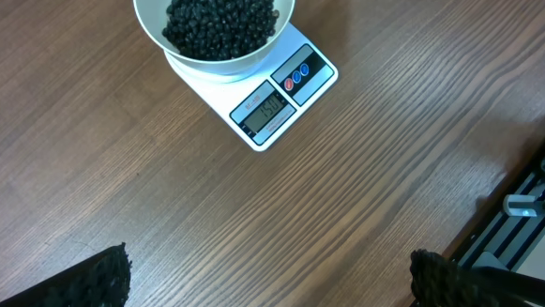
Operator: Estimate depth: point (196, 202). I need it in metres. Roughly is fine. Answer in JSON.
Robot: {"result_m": 0.38}
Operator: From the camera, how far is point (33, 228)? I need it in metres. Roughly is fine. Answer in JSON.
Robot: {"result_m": 0.36}
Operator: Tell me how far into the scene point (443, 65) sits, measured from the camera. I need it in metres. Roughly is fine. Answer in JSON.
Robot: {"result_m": 0.42}
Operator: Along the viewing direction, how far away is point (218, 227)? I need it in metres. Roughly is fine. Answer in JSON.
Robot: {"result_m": 0.37}
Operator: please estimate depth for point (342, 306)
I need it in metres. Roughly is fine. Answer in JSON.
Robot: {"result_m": 0.36}
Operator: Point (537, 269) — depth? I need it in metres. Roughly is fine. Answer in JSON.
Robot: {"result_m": 0.38}
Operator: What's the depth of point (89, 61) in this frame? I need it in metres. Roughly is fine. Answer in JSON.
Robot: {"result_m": 0.40}
